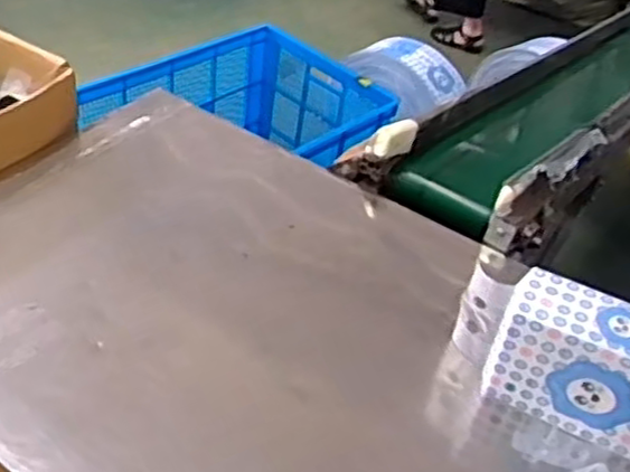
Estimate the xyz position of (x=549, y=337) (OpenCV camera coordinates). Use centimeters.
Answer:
(28.4, 12.3, 96.2)

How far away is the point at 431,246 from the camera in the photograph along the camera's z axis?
140.1 centimetres

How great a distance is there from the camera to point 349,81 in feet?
9.29

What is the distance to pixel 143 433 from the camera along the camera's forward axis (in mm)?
937

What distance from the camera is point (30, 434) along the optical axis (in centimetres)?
91.5

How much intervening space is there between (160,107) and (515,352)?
87.0cm

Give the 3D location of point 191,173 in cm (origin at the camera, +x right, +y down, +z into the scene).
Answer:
(-21.4, -10.8, 133.8)

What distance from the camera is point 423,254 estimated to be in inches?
55.30

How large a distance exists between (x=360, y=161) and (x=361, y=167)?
1.2 cm

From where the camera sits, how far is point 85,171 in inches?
51.93

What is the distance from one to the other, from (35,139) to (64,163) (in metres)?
0.07

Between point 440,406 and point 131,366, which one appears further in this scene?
point 440,406

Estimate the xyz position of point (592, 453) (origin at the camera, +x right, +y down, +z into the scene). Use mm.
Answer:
(362, 286, 1039)

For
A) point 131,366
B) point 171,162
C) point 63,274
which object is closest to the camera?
point 131,366

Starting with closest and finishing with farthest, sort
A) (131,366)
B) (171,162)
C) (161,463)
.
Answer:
(161,463) < (131,366) < (171,162)

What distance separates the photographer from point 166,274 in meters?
1.17

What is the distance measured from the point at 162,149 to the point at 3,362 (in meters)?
0.56

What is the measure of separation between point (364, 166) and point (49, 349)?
0.68m

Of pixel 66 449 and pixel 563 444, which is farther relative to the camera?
pixel 563 444

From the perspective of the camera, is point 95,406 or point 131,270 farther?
point 131,270

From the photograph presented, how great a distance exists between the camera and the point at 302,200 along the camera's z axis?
1444 millimetres

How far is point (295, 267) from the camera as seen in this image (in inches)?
49.20

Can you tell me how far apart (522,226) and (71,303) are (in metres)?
0.74
